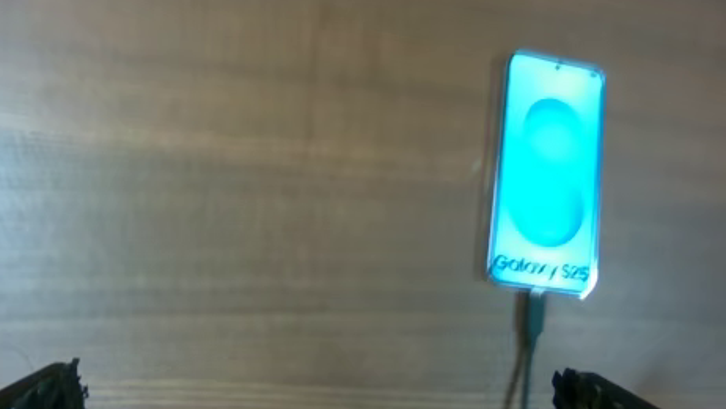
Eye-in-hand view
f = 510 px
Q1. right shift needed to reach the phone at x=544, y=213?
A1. yes

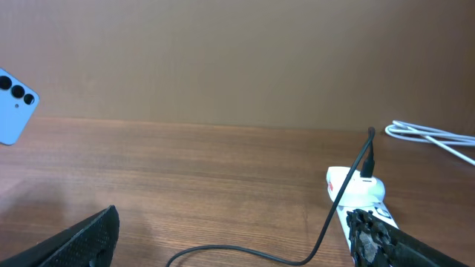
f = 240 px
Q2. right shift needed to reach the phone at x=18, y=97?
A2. no

